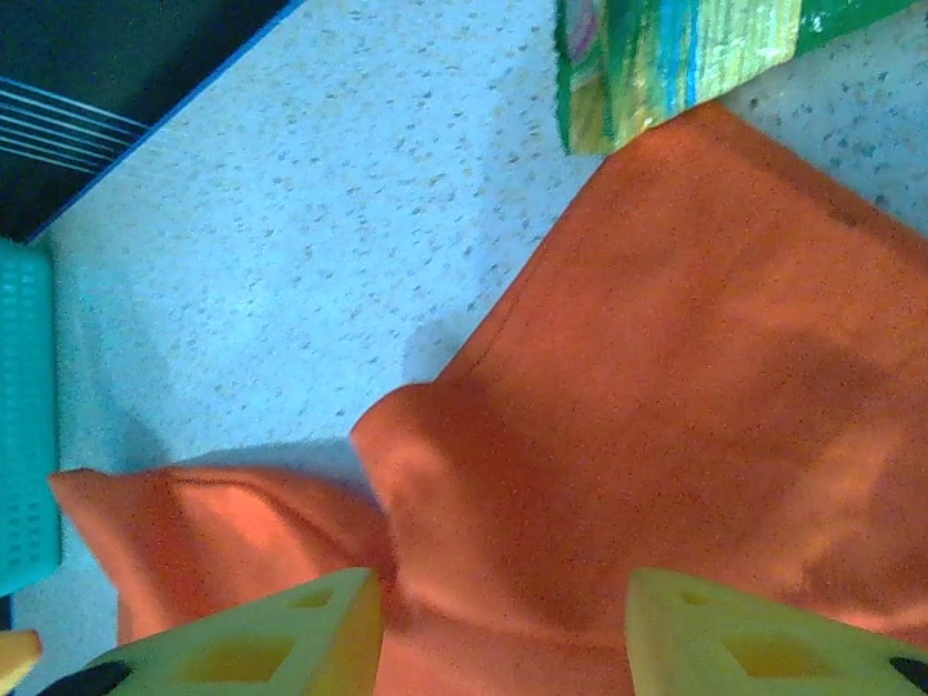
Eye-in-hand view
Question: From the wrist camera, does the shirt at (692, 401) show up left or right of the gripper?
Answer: Easy: right.

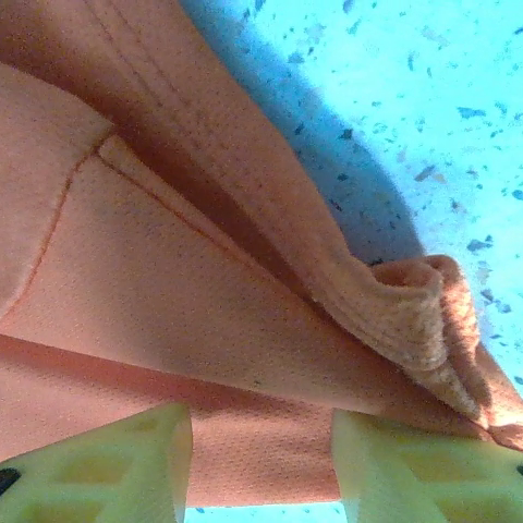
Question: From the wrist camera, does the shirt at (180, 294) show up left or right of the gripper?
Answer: Easy: left.

